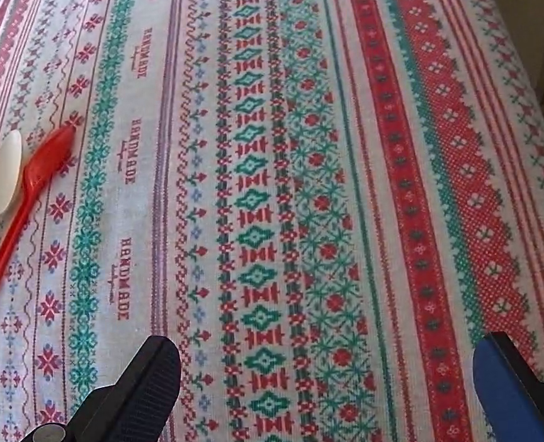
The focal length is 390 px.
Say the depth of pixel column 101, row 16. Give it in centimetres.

Around 30.2 centimetres.

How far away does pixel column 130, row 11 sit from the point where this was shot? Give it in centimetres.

Somewhere near 29.7 centimetres.

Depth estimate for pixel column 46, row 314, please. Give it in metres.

0.225 metres from the camera.

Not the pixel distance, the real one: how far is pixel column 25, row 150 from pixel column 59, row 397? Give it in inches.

6.3 inches or so.

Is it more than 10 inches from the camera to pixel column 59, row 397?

No.

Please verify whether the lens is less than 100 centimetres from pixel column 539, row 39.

Yes.

